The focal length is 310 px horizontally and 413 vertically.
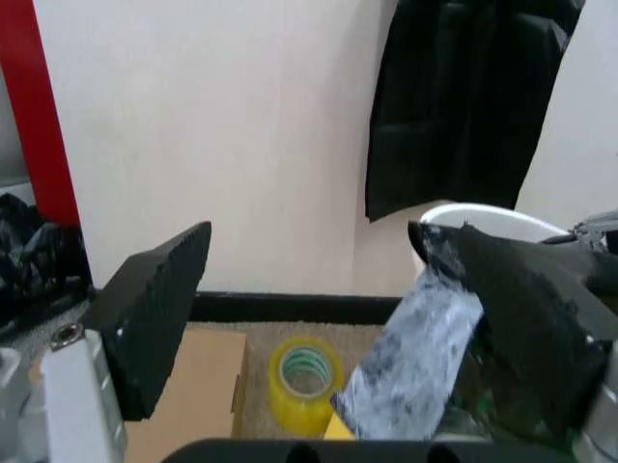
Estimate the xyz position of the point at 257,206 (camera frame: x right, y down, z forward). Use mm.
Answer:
(-90, -35, 549)

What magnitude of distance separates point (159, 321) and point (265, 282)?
52.3 cm

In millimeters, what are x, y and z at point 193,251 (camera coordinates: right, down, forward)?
(-40, 4, 107)

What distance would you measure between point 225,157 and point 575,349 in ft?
1.626

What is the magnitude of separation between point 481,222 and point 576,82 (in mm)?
304

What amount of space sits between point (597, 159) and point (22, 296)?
1055mm

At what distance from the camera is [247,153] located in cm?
51.4

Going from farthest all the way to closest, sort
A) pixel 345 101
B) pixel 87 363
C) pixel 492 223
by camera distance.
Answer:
1. pixel 345 101
2. pixel 492 223
3. pixel 87 363

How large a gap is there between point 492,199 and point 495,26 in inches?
7.47

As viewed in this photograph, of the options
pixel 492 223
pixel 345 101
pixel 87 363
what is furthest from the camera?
pixel 345 101

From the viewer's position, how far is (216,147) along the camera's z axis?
1.658ft

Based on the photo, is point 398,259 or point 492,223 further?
point 398,259

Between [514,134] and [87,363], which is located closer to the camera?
[87,363]

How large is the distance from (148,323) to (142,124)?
0.480 m

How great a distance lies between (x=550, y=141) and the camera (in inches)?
21.49

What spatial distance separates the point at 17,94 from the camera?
567mm

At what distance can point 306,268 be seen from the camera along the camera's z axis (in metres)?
0.603

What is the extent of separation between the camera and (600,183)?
58.2 centimetres

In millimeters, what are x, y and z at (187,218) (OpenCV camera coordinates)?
(-211, -20, 546)

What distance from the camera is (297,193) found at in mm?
546

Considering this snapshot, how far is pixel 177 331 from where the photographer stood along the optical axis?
0.318 feet

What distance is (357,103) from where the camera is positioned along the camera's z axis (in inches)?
19.69
